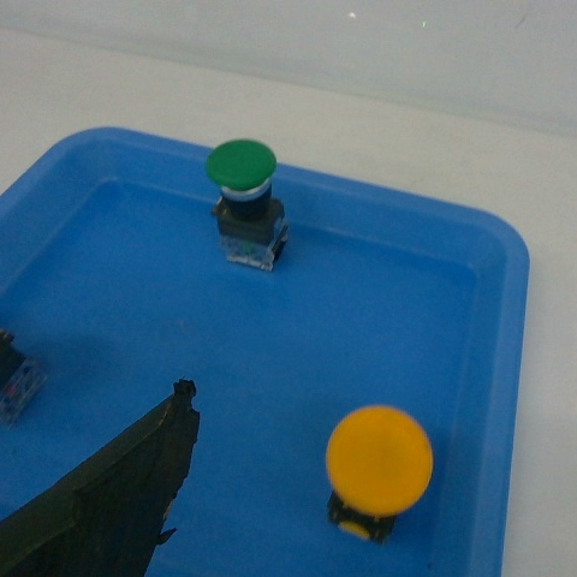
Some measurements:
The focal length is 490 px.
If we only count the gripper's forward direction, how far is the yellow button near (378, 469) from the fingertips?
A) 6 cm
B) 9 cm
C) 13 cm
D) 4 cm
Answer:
D
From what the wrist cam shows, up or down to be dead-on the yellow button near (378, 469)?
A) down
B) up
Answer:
A
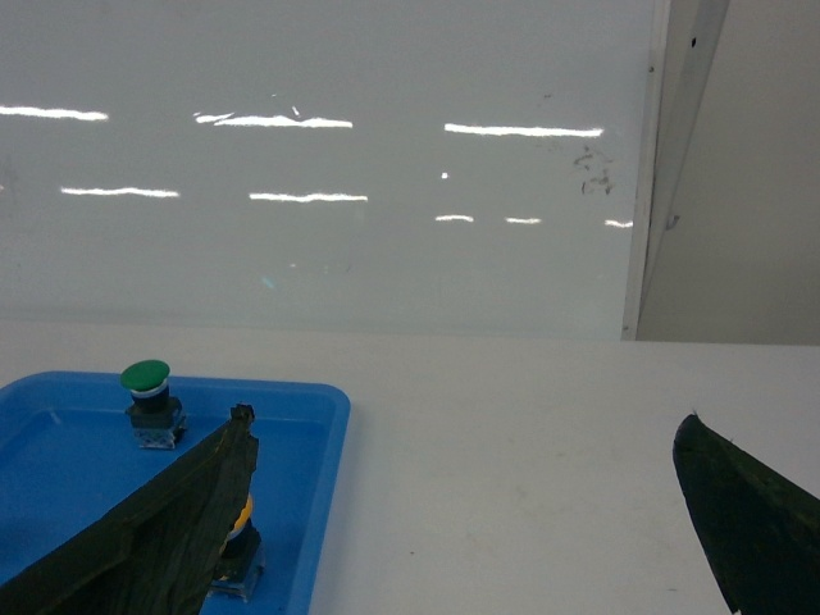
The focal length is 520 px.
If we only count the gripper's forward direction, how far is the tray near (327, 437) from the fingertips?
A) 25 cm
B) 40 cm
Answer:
A
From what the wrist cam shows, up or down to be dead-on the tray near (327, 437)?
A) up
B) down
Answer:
B
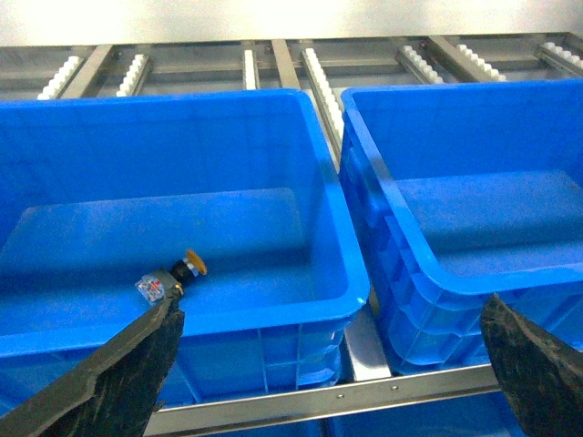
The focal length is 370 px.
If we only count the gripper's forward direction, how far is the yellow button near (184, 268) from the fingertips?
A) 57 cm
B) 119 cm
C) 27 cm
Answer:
C
